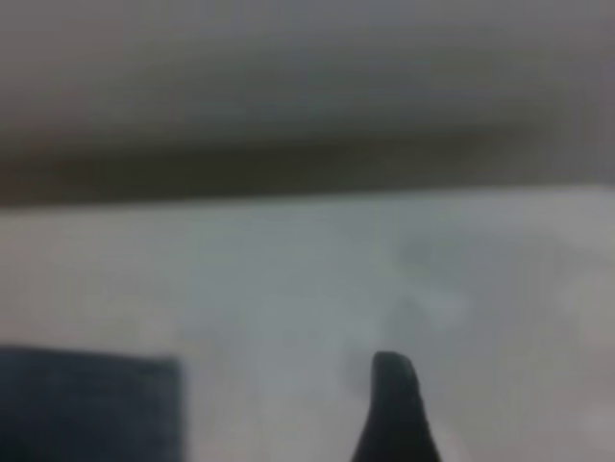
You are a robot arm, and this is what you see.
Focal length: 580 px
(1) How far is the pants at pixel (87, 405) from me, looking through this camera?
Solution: ~0.368 m.
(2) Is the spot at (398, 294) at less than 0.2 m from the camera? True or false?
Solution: False.
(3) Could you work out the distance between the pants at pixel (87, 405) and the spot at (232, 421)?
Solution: ~0.090 m.
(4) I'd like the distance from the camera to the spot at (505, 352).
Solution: ~0.370 m.
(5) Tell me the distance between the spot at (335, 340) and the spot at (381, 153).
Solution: ~0.140 m.
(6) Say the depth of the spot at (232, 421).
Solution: ~0.371 m.
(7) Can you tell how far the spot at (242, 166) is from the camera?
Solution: ~0.425 m.
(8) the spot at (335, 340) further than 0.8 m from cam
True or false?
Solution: False.
